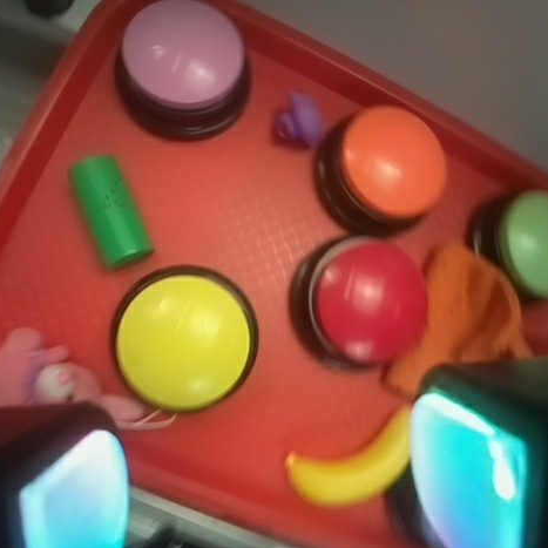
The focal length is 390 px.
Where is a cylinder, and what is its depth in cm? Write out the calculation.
Position in the image: (112, 216)
Opposite edges: (88, 157), (131, 262)
Span in pixels = √((131 − 88)² + (262 − 157)²) = 113 px
Real span ≈ 6.2 cm
Depth = focal length × real span / span in pixels = 390 × 6.2 / 113 = 21.4 cm
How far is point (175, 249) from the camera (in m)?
0.237
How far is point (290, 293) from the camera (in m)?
0.249
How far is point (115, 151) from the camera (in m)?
0.235
